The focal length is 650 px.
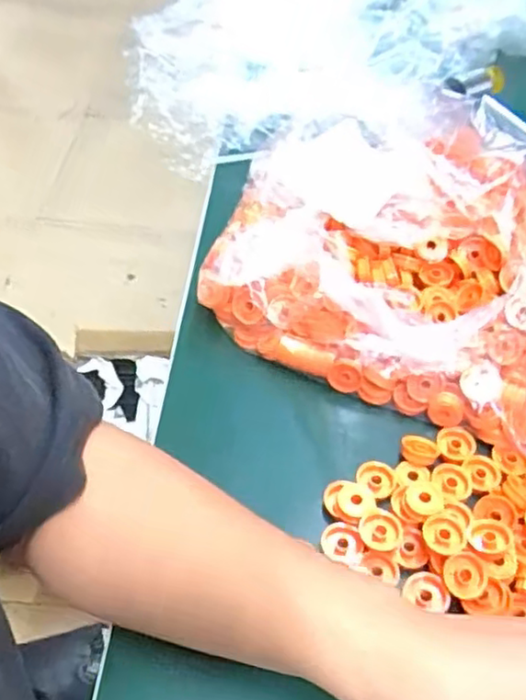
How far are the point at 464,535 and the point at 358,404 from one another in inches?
5.02

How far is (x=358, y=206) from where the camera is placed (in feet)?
1.594

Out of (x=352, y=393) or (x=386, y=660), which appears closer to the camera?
(x=386, y=660)

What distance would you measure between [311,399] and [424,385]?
82 mm

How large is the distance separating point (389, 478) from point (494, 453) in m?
0.075

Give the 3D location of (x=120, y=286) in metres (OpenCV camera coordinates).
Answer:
(-0.353, -0.156, 1.651)

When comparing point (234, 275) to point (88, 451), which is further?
point (234, 275)

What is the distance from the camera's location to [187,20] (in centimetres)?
77.1

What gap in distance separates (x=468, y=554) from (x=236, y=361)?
8.76 inches

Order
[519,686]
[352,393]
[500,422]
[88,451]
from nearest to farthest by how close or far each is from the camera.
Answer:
[519,686]
[88,451]
[500,422]
[352,393]

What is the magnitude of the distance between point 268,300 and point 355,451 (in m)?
0.129

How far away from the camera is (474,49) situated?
0.758 metres

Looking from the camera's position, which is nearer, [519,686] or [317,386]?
[519,686]

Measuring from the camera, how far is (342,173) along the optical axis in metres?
0.500

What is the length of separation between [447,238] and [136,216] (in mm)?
1480

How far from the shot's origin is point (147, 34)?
775mm

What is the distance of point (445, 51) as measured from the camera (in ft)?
2.248

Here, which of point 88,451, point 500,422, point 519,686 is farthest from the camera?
point 500,422

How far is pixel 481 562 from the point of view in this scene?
1.179ft

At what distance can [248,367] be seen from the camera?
1.625 ft

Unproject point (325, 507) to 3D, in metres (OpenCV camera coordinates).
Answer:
(0.041, 0.102, 0.412)

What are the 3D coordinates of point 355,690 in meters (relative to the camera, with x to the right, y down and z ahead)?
(0.040, 0.146, 0.269)

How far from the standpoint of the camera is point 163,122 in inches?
24.81
